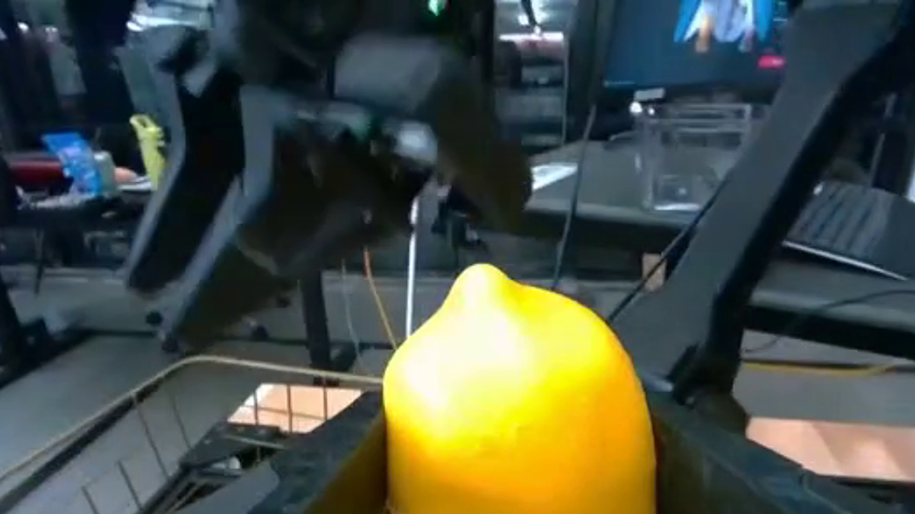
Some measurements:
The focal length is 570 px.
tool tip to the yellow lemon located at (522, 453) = 2.6 centimeters
